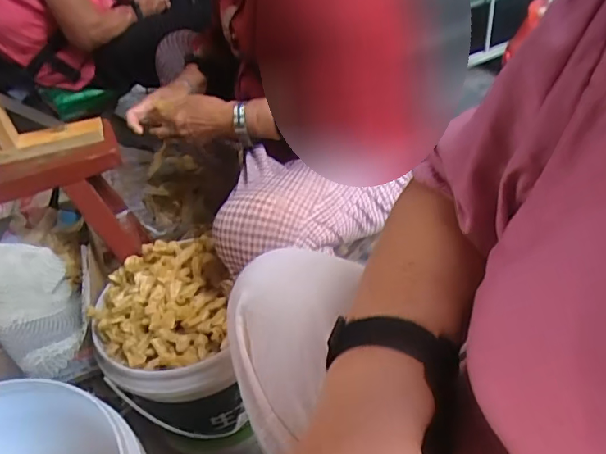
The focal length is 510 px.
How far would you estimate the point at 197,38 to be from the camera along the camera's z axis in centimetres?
102.8

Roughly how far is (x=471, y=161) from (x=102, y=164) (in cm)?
63.4

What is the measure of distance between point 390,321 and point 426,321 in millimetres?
20

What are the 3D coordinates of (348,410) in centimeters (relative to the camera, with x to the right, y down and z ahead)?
(2.1, 8.5, 23.5)

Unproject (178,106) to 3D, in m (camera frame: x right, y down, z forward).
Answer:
(-0.195, -0.188, 0.807)

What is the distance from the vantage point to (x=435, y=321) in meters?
0.286

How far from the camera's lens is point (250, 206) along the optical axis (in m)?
0.632

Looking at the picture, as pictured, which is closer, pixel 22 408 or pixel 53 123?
pixel 22 408

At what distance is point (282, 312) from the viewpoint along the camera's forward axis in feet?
1.539

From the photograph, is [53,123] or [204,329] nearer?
[204,329]

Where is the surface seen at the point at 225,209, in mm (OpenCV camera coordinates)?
(-98, -22, 649)

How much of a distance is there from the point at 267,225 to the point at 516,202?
1.240 ft

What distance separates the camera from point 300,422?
0.471 metres

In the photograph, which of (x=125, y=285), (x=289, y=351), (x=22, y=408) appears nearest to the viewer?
(x=289, y=351)

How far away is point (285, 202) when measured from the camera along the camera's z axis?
0.652 m

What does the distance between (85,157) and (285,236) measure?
36.4 centimetres

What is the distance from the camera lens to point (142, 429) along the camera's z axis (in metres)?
0.845

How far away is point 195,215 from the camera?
1.219 m

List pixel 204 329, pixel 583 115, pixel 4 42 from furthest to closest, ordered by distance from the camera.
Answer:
1. pixel 4 42
2. pixel 204 329
3. pixel 583 115

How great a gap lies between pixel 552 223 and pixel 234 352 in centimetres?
35.7

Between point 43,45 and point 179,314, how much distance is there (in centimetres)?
86.7

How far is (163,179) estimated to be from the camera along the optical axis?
56.48 inches

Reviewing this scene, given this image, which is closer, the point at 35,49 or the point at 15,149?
the point at 15,149
